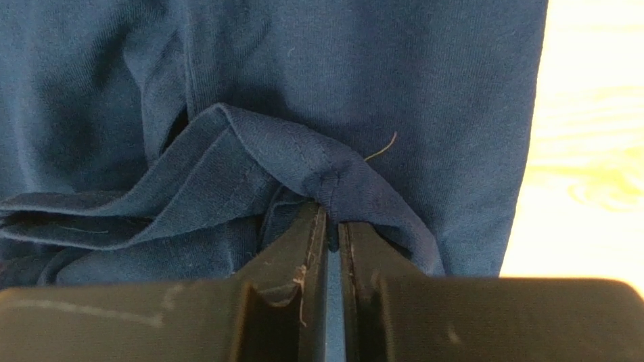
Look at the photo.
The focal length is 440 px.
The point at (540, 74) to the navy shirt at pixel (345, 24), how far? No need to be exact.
~0.06 m.
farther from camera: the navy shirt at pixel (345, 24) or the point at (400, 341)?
The navy shirt at pixel (345, 24).
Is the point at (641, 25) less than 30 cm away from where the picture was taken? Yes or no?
Yes.
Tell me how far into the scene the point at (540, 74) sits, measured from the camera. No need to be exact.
~0.13 m.
